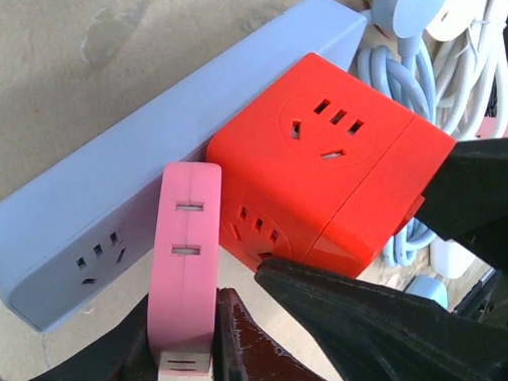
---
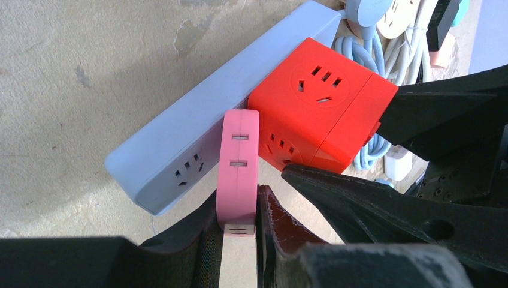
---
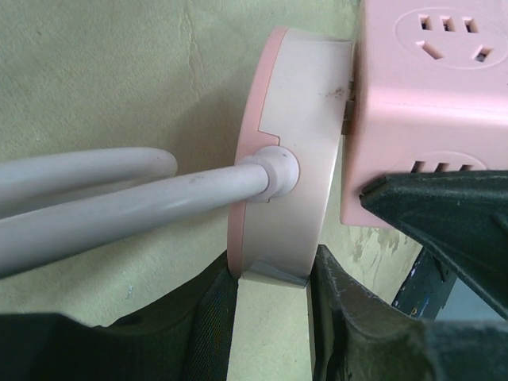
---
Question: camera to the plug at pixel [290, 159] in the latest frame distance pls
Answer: 9 centimetres

